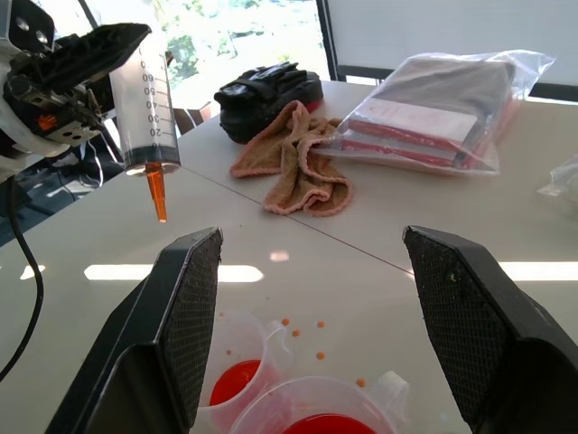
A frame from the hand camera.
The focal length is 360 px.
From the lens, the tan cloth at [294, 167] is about 52.9 centimeters away.
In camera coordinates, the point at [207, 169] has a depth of 63.8 centimeters.
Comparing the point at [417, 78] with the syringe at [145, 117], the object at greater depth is the point at [417, 78].
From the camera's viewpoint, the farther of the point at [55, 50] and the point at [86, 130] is the point at [86, 130].
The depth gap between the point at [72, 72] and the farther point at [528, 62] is 29.2 centimeters.
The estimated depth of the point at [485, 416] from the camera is 6.5 centimeters.
